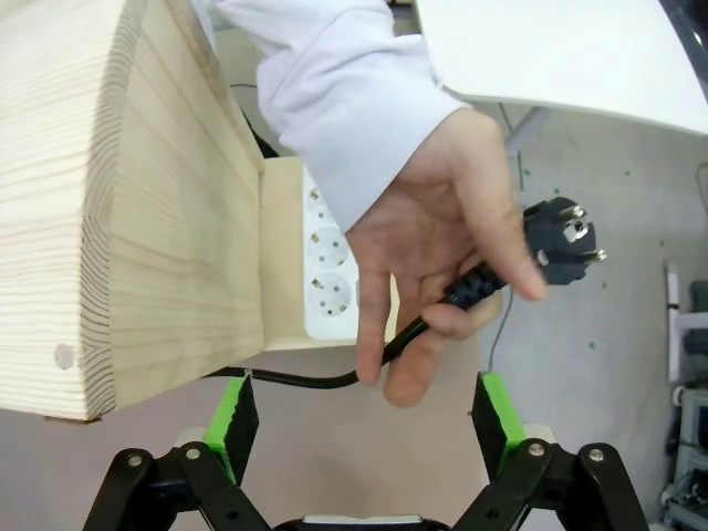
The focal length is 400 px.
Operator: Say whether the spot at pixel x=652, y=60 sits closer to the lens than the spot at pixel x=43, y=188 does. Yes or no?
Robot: no
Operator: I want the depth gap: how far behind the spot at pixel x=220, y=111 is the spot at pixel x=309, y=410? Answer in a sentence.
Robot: The offset in depth of the spot at pixel x=309, y=410 relative to the spot at pixel x=220, y=111 is 16.9 centimetres.
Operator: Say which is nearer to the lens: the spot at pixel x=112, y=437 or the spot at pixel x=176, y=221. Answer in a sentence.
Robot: Of the spot at pixel x=112, y=437 and the spot at pixel x=176, y=221, the camera is closer to the spot at pixel x=176, y=221.
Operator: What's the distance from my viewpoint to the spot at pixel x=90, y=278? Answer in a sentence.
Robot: Looking through the camera, the spot at pixel x=90, y=278 is about 10.7 centimetres away.
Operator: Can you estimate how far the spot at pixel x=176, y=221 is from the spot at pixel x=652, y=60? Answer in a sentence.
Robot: The spot at pixel x=652, y=60 and the spot at pixel x=176, y=221 are 82.4 centimetres apart.
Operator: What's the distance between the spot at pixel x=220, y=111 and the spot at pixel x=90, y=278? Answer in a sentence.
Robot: The actual distance between the spot at pixel x=220, y=111 and the spot at pixel x=90, y=278 is close to 19.2 centimetres.
